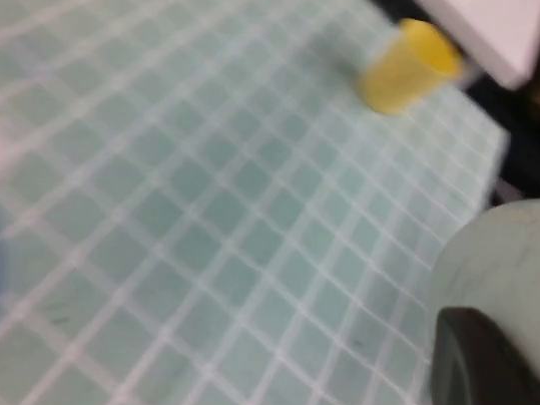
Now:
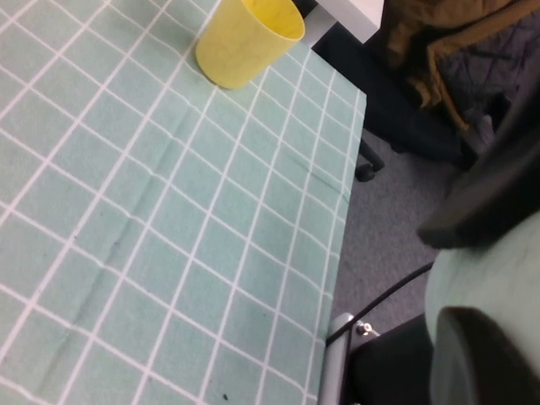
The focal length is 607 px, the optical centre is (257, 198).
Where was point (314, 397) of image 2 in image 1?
[427, 364]
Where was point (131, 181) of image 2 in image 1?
[302, 172]
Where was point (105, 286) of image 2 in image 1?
[279, 242]
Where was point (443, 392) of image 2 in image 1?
on the gripper
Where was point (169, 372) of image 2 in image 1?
[319, 313]
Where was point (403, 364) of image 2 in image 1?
hidden
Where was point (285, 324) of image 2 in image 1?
[409, 303]
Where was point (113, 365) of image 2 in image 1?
[281, 297]
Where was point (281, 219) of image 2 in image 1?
[415, 222]
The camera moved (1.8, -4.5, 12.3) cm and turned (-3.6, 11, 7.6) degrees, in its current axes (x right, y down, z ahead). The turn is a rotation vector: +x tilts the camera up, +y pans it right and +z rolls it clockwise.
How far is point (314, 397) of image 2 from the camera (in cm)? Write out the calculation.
In image 1: (427, 364)
Lens distortion: small
Without the rotation = (427, 364) rotated by (3.6, -11, -7.6) degrees = (322, 303)
Parallax in y = 303 − 397 = -94 px
Pixels from centre = 303 − 198 = 105 px
Depth = (focal length × move down − pixels from centre × move ahead) / parallax = (607 × (-4.5) − 105 × 12.3) / (-94) = (-2731.5 − 1291.5) / (-94) = -4023 / (-94) = 42.8 cm
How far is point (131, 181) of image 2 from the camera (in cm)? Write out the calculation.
In image 1: (302, 172)
Lens distortion: small
Without the rotation = (302, 172) rotated by (3.6, -11, -7.6) degrees = (179, 135)
Parallax in x = 179 − 131 = 48 px
Pixels from centre = 179 − 257 = -78 px
Depth = (focal length × move right − pixels from centre × move ahead) / parallax = (607 × 1.8 − (-78) × 12.3) / 48 = (1092.6 − (-959.4)) / 48 = 2052 / 48 = 42.8 cm
